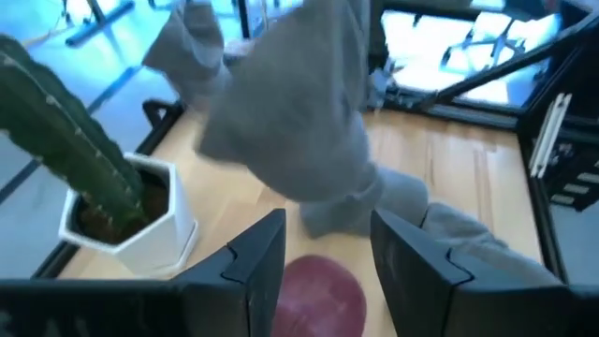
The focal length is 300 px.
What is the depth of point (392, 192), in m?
0.470
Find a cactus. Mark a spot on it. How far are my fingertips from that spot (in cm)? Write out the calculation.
Where the fingertips would meet: at (330, 224), depth ≈ 11.0 cm
Cactus: at (49, 124), depth ≈ 24.3 cm
Ahead = object depth − fingertip depth = 24.3 − 11.0 = 13.3 cm
Right of the fingertips ≈ -21.6 cm
Down from the fingertips ≈ -5.7 cm
Total distance = √(ahead² + right² + down²) = √(13.3² + (-21.6)² + (-5.7)²) = 26.0 cm
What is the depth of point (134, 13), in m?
2.719
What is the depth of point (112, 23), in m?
2.610
